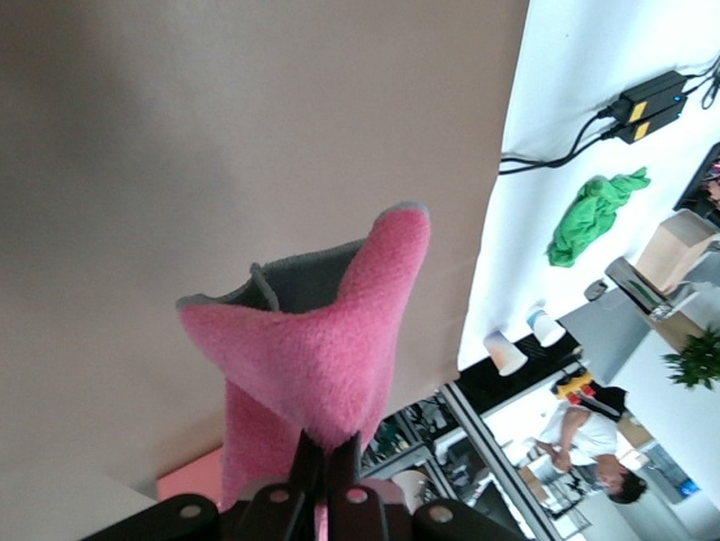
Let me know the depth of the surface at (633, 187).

~37.9 inches

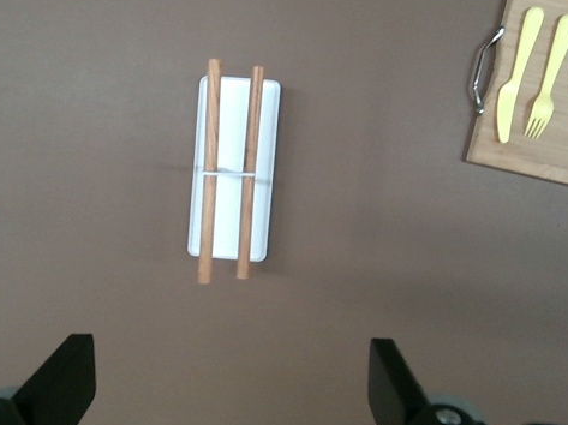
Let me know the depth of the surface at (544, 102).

~23.9 inches

